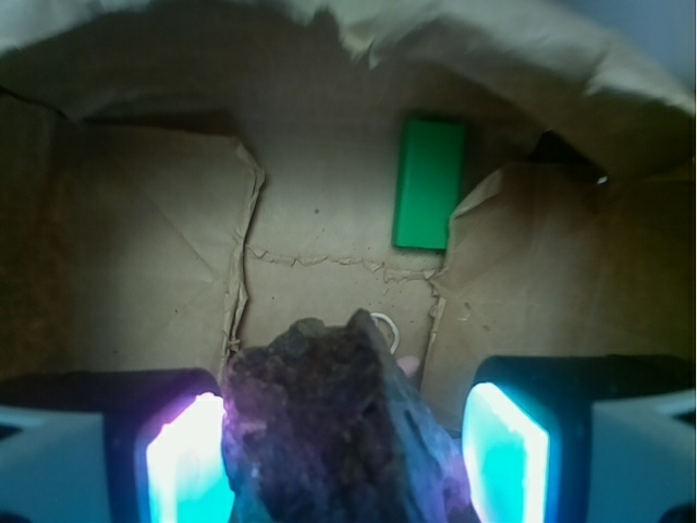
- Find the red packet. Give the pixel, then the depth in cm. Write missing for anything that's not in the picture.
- missing
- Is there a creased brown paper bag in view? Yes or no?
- yes
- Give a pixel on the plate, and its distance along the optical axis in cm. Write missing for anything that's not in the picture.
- missing
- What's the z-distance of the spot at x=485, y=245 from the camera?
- ~18.9 centimetres
